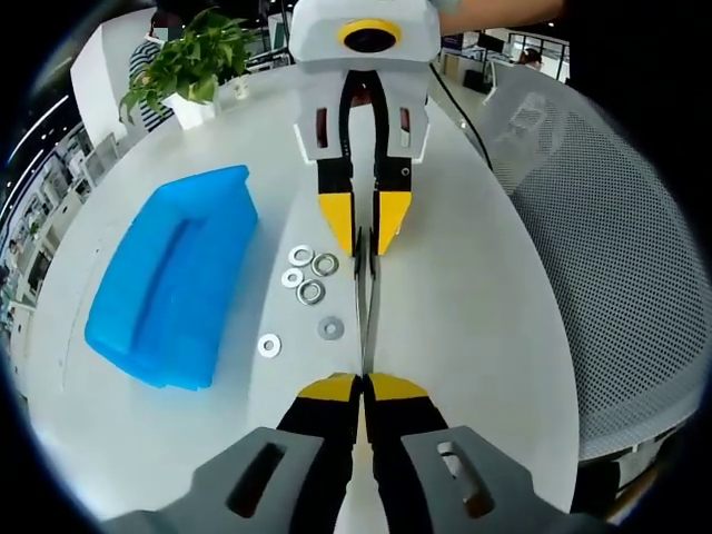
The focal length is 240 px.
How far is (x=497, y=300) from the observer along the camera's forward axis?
0.14 metres

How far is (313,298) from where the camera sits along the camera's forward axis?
15.0 centimetres

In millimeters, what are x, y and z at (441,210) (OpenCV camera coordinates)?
(72, -50, 195)

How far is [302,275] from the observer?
0.530 ft

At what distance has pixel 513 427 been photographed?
9.4 cm

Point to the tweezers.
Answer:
(364,299)

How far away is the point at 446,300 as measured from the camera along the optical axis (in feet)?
0.48

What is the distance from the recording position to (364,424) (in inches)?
4.41

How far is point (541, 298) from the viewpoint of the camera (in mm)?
142

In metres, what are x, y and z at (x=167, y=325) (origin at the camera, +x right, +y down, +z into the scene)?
(-0.094, 0.028, 0.083)

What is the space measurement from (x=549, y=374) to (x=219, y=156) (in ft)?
1.52

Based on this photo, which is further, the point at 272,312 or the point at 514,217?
the point at 514,217

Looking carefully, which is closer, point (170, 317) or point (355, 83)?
point (170, 317)

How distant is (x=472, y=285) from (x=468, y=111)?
3.30m

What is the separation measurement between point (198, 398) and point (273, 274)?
0.11 m

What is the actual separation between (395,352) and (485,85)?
210.27 inches

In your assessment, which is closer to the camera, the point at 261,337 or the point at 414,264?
the point at 261,337

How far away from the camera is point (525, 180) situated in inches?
8.65
